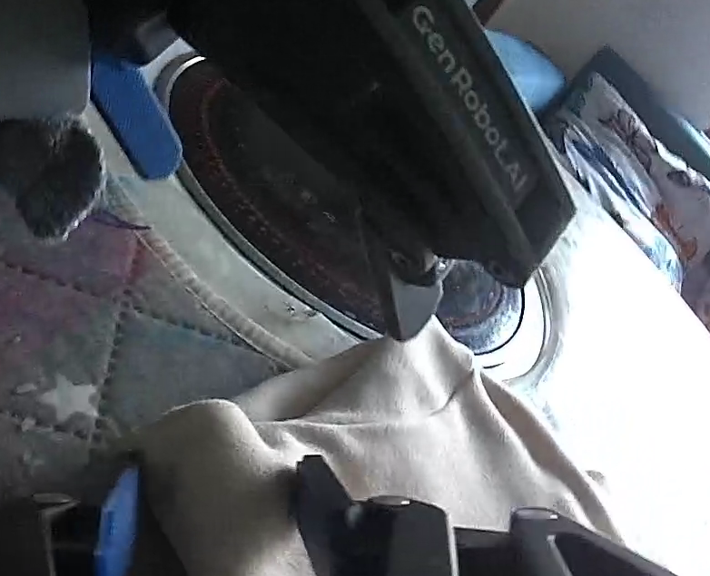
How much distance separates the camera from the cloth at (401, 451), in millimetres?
198

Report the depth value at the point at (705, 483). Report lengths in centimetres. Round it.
39

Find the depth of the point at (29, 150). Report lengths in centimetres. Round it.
12

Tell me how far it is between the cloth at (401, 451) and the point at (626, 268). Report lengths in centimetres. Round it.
43

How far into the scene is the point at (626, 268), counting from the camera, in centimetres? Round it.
56

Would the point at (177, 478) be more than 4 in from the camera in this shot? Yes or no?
yes

